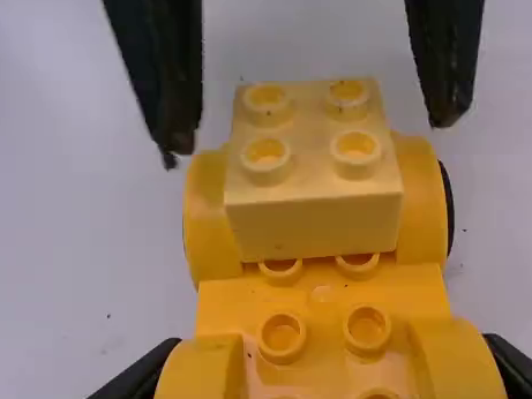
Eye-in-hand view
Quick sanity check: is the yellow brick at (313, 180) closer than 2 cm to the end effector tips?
No.
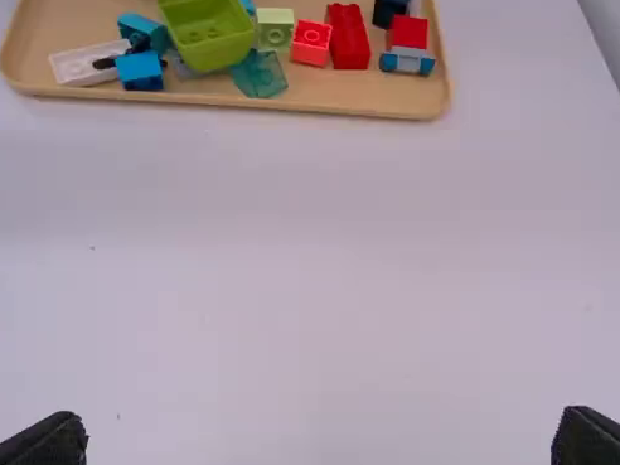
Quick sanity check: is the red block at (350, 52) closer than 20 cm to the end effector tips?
No.
